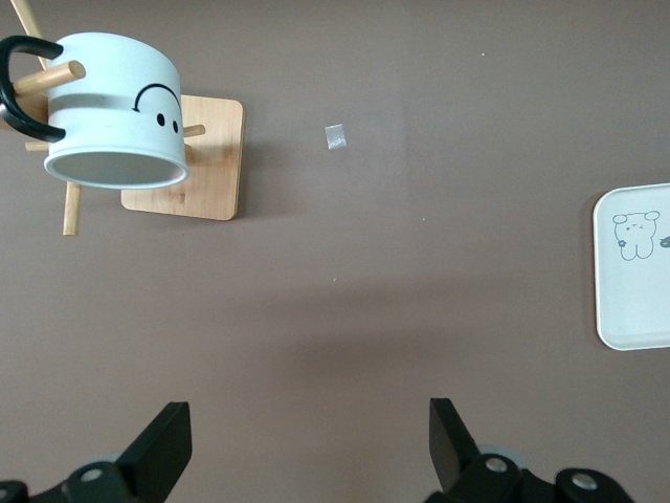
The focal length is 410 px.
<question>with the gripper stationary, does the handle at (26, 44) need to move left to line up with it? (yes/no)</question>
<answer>No</answer>
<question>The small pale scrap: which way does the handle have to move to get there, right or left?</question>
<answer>Right</answer>
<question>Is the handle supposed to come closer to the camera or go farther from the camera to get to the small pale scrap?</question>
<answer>Farther</answer>
